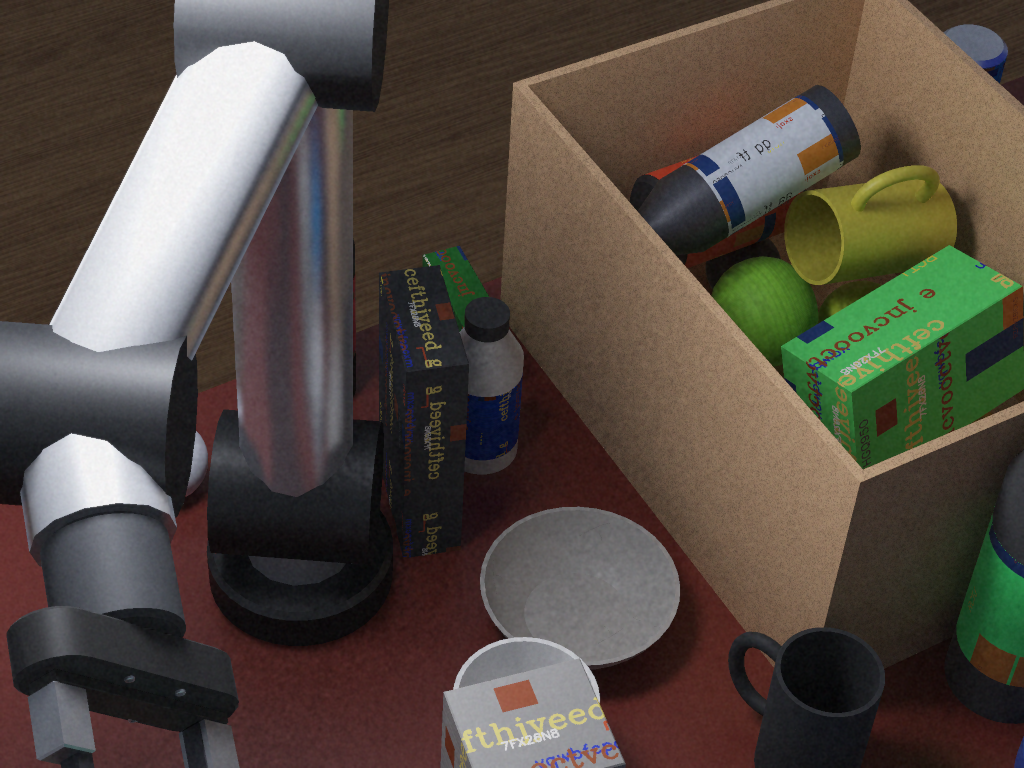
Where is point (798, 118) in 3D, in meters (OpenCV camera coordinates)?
(0.197, -0.182, 1.468)

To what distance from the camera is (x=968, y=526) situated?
1.318m

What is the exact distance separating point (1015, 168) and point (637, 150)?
10.52 inches

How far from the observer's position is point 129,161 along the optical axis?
2.740m

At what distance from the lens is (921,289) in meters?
1.457

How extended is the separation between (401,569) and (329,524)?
0.127 m

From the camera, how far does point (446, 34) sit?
9.686 ft

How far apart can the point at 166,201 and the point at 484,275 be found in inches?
61.80

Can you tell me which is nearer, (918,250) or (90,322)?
(90,322)

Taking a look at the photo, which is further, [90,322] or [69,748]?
[90,322]

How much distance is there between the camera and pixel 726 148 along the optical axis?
1.465m

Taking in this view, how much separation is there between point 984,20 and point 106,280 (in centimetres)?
220.8

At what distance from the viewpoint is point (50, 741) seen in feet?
3.079

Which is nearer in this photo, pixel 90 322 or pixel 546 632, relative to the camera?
pixel 90 322

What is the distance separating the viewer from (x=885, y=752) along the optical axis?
1.349 meters

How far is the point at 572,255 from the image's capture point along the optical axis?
1.453m

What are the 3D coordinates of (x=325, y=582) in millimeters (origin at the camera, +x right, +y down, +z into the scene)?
(-120, 128, 1378)
